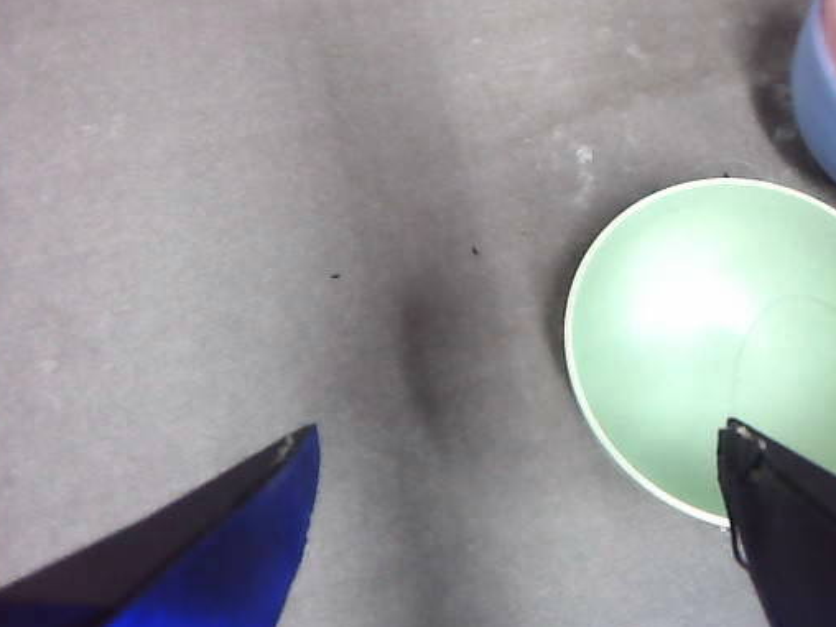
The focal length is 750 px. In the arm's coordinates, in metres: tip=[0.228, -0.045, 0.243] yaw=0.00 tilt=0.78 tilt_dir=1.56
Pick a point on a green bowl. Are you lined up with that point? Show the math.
Green bowl: at (747, 346)
Spot straight below the gripper: (518, 576)
Offset right in the image ≈ 0.113 m
Offset up in the image ≈ 0.105 m
Image right, in the arm's axes = (cos(yaw), sin(yaw)) = (cos(0.00), sin(0.00)) = (1.000, 0.000)
Image up, in the arm's axes = (-sin(yaw), cos(yaw)) = (0.000, 1.000)
Move = offset right · image right + offset up · image up = 0.113 · (1.000, 0.000) + 0.105 · (0.000, 1.000) = (0.113, 0.105) m
Target = tip + move = (0.228, -0.045) + (0.113, 0.105) = (0.341, 0.060) m
Distance to move = √(0.113² + 0.105²) = 0.154 m
Lined up (within 0.02 m)? 0.154 ≥ 0.02, so no
